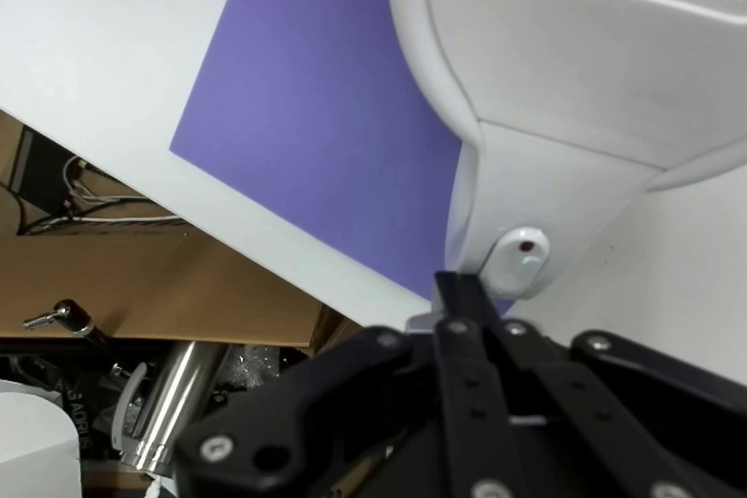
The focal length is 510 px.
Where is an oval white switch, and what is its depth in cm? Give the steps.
Pixel: (519, 256)
Opposite edges: (490, 251), (539, 273)
Size in pixels = √((539 − 490)² + (273 − 251)²) = 54 px
Physical size ≈ 1.8 cm
Distance from the camera = focal length × physical size / size in pixels = 510 × 1.8 / 54 = 17.0 cm
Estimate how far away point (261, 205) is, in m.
0.349
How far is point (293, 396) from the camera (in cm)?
9.9
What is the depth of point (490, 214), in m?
0.153
